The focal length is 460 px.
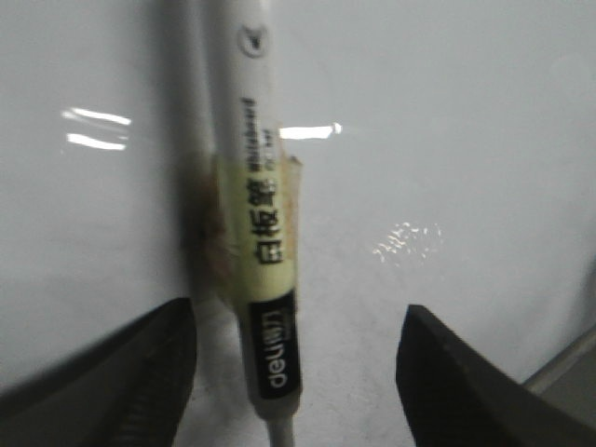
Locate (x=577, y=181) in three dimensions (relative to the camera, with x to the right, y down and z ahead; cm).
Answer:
(16.8, -1.4, 27.9)

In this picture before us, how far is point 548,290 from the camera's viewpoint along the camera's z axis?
295mm

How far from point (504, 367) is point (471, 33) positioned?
0.666ft

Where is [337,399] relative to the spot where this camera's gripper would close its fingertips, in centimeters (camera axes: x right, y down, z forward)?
(1.5, 4.0, 5.6)

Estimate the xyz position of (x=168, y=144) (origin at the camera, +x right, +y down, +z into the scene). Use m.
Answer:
(-0.030, -0.014, 0.106)

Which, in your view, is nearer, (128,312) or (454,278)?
(128,312)

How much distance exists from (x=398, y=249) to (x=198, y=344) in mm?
85

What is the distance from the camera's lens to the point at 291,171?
130 mm

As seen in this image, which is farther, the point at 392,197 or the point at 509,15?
the point at 509,15

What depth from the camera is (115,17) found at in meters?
0.093

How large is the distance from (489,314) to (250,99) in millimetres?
203

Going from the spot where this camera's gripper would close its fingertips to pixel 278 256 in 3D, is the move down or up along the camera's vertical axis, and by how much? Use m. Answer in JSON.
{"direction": "up", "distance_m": 0.022}

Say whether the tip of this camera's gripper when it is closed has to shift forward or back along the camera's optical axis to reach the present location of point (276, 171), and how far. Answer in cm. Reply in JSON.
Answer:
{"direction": "back", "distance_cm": 1.9}

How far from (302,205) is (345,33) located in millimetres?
51

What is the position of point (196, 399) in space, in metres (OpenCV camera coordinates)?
(-0.028, 0.054, 0.128)

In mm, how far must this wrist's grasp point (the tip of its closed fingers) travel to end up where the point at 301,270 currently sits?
30

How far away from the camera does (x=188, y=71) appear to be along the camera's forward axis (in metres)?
0.105

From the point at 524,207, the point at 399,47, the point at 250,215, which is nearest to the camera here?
the point at 250,215

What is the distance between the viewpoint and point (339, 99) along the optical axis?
0.448ft

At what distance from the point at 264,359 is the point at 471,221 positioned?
136 mm

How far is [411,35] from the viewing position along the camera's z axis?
0.494ft

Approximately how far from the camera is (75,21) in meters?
0.088

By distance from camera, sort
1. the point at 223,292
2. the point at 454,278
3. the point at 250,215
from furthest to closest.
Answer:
the point at 454,278 > the point at 223,292 > the point at 250,215

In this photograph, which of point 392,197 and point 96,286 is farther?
point 392,197

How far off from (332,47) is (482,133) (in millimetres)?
95

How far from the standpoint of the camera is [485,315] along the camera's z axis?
241mm

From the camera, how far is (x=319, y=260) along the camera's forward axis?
0.486ft
